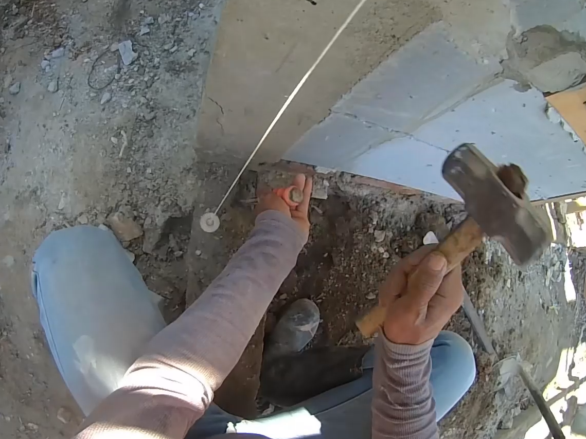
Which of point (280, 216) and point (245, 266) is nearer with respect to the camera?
point (245, 266)

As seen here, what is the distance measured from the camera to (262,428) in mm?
444

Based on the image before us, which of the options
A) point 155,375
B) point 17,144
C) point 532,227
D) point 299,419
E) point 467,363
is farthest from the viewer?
point 17,144

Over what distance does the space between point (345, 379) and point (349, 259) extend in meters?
0.295

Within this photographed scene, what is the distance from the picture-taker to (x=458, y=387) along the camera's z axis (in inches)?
15.63

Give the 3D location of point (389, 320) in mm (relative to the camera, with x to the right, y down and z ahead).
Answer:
(100, 101, 301)

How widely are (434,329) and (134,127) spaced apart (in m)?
0.692

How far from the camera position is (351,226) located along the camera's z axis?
73.6 centimetres

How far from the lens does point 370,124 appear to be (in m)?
0.392

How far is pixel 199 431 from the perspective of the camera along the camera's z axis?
363 millimetres

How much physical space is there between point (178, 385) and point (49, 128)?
27.09 inches

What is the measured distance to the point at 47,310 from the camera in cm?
27.1

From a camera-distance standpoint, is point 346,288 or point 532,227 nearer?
point 532,227

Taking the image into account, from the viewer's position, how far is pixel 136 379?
294 millimetres

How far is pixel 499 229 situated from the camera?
208 mm

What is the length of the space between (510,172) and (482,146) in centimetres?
23.4

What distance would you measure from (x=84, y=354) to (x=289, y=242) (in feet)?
1.011

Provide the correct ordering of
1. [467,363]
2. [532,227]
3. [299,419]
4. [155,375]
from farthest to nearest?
[299,419] → [467,363] → [155,375] → [532,227]

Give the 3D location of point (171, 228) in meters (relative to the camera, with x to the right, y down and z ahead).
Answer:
(-0.272, 0.018, 0.676)

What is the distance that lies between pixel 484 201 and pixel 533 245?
0.053 m

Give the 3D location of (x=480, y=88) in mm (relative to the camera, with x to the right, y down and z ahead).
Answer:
(195, -137, 266)

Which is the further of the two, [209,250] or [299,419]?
[209,250]

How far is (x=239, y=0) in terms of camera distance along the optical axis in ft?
0.647
